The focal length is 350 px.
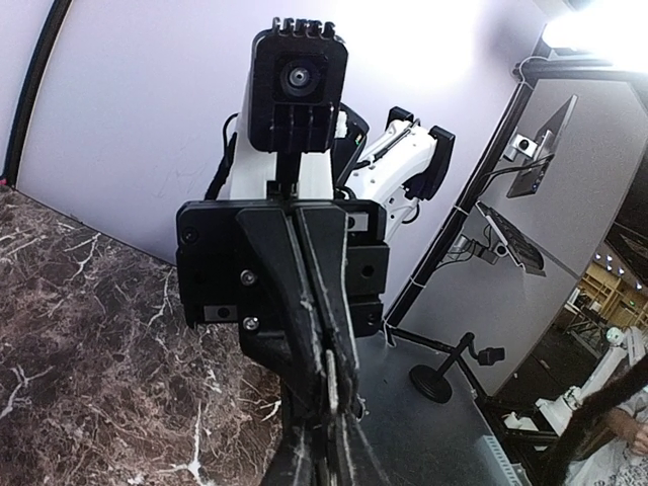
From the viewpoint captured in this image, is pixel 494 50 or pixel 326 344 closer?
pixel 326 344

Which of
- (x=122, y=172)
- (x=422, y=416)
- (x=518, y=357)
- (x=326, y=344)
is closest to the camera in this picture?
(x=326, y=344)

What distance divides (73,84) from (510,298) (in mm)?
1463

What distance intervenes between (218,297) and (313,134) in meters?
0.087

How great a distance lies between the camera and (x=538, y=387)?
2.910 m

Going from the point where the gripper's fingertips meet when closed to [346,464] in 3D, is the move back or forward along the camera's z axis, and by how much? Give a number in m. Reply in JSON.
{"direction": "back", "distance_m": 0.026}

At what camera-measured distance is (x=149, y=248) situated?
0.723 m

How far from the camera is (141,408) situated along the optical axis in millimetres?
348

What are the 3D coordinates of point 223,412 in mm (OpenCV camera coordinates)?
(-121, 220, 409)

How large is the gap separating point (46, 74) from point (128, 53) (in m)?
0.221

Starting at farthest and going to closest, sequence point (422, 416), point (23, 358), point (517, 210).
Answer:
point (517, 210)
point (422, 416)
point (23, 358)

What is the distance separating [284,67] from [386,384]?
647 millimetres

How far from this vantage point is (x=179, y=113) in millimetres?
628

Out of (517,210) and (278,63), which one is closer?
(278,63)

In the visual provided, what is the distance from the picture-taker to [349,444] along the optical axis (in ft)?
0.242

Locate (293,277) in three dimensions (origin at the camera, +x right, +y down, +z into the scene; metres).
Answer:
(-0.007, 0.011, 0.111)

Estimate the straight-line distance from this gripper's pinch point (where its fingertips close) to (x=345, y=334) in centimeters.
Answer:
2.9

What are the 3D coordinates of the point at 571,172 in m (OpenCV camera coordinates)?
(0.927, -0.261, 1.006)

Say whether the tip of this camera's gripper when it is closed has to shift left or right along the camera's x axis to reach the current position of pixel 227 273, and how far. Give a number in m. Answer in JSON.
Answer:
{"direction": "left", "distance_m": 0.043}

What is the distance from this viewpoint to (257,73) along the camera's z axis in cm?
12.0

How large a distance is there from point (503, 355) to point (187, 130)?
2.576 ft

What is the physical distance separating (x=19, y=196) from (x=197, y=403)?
0.585m

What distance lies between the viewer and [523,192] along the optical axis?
0.616 m

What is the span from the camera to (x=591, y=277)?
544.4cm

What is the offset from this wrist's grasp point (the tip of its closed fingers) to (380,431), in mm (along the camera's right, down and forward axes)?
(103, 251, 413)

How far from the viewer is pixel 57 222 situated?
0.559m

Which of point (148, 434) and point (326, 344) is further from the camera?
point (148, 434)
